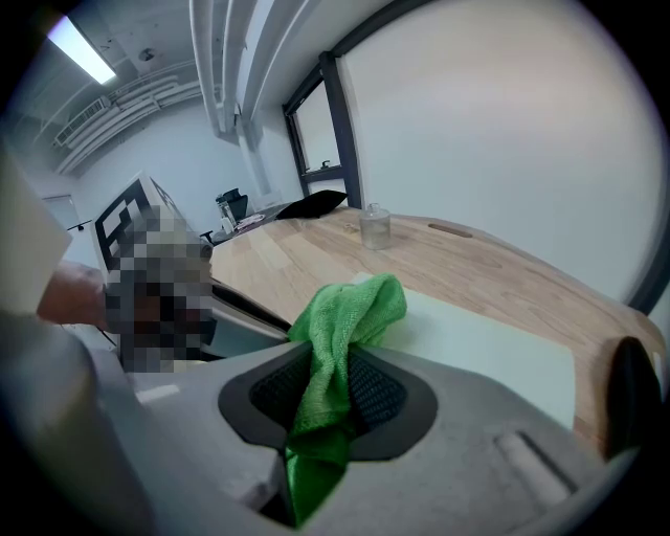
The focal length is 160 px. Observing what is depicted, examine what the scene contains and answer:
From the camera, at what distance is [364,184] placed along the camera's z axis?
3.469 ft

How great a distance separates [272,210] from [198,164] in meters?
1.761

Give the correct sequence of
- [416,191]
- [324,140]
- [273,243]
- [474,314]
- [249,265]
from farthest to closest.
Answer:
[324,140], [416,191], [273,243], [249,265], [474,314]

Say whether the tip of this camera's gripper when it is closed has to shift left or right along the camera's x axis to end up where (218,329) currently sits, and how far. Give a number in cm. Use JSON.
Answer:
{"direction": "left", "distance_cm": 6.7}

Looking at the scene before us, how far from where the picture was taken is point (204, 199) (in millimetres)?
1821

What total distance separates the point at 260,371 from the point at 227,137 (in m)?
2.853

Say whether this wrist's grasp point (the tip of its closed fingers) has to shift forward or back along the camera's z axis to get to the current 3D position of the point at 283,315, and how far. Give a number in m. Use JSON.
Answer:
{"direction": "forward", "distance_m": 0.126}

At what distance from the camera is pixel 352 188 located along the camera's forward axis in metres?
1.068

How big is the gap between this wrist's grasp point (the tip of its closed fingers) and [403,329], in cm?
6.8

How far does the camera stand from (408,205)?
2.768 ft

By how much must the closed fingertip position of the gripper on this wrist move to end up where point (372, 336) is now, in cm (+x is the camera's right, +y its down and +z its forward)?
(3.7, -0.1, 0.2)

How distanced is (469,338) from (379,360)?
0.275 feet

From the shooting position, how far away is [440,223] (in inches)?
15.37

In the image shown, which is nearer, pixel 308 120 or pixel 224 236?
pixel 224 236

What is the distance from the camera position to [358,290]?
109 mm

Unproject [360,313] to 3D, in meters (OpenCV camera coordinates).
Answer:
(0.019, 0.032, 0.102)

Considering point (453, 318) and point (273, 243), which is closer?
point (453, 318)

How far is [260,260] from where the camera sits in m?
0.415

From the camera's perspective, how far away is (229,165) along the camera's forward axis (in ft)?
5.962

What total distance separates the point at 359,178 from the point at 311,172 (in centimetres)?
67.5

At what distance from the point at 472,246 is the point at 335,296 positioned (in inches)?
13.80

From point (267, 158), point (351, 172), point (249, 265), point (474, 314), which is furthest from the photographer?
point (267, 158)

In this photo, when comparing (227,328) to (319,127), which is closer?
(227,328)

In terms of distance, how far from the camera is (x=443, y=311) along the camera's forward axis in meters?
0.120

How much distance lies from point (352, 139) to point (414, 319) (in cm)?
118.8

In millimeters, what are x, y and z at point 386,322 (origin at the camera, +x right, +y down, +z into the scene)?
(41, 43, 110)

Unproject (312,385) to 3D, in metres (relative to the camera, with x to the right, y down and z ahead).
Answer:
(-0.013, 0.080, 0.090)
